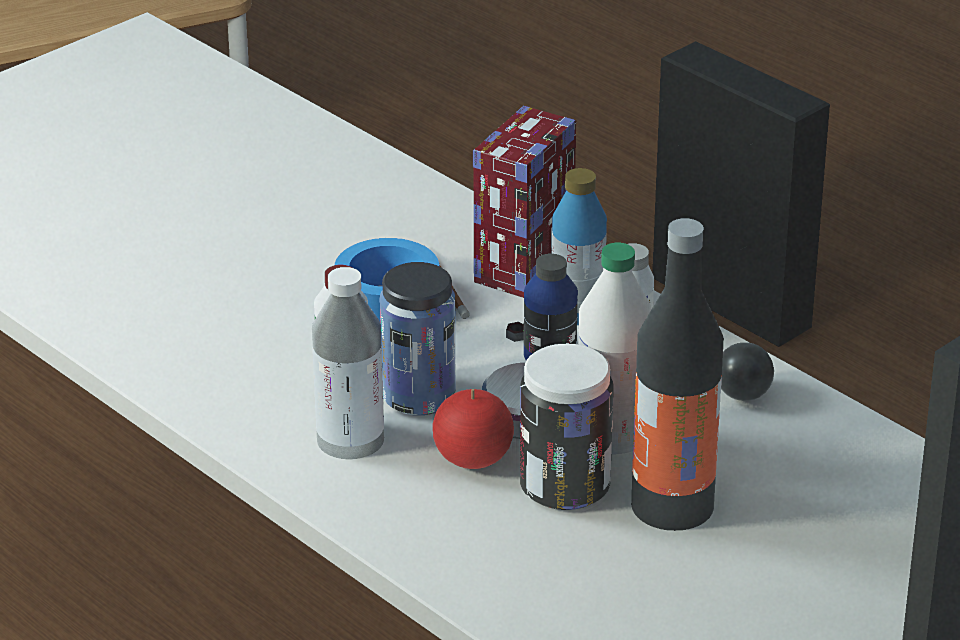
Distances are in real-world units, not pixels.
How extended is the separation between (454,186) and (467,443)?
529 millimetres

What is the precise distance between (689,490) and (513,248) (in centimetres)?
41.4

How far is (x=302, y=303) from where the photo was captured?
273.0cm

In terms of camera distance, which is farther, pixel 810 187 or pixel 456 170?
pixel 456 170

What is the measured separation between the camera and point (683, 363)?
7.605 ft

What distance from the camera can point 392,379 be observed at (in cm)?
255.0

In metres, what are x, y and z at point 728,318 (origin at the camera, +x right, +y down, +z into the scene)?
(0.379, -0.002, 4.077)

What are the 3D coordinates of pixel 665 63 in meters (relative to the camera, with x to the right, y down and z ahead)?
(0.275, -0.380, 3.952)

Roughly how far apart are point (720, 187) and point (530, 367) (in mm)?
1619

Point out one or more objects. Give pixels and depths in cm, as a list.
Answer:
- ball (746, 371): 255.1 cm

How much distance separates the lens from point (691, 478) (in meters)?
2.391

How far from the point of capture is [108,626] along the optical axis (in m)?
3.498

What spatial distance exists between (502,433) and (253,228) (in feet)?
1.659

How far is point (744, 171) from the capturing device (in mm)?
3918

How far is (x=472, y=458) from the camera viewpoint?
2.465 m

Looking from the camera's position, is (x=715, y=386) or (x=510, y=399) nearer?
(x=715, y=386)

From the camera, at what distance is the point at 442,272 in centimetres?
252.6

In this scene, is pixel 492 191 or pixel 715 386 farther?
pixel 492 191
